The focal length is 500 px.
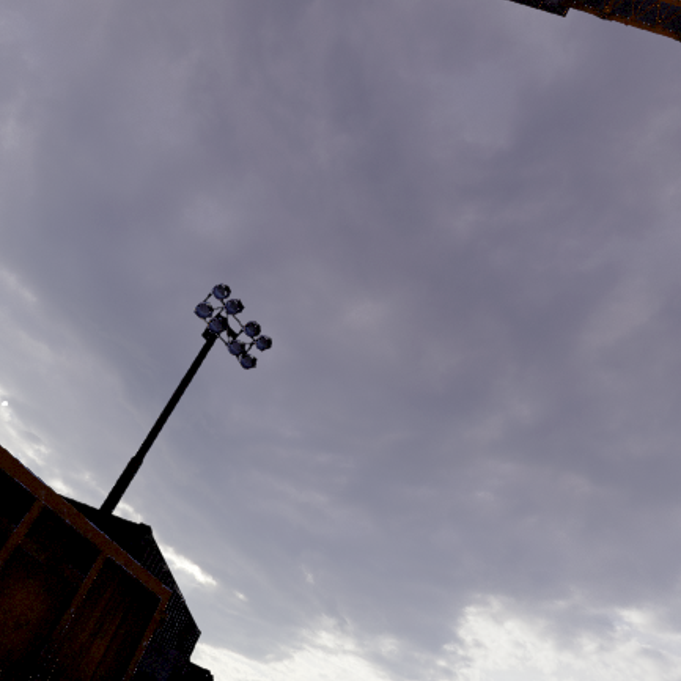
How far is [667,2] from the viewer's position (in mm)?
37208

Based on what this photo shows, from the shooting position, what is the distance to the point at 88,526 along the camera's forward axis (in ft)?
11.9

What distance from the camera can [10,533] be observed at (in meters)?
3.06

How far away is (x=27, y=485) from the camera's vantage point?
317cm

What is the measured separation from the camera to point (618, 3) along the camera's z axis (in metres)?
37.9

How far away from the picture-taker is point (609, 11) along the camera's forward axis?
38.2 m

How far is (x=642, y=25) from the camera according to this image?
126ft

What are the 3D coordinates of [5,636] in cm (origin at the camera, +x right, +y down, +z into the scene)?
(-225, 199, 306)

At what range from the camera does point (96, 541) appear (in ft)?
12.1

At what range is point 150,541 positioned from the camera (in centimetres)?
655

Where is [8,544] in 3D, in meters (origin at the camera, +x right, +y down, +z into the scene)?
(-2.20, 1.36, 3.04)

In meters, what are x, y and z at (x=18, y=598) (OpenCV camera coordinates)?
(-2.21, 1.77, 3.15)

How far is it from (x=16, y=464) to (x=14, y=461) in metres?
0.03
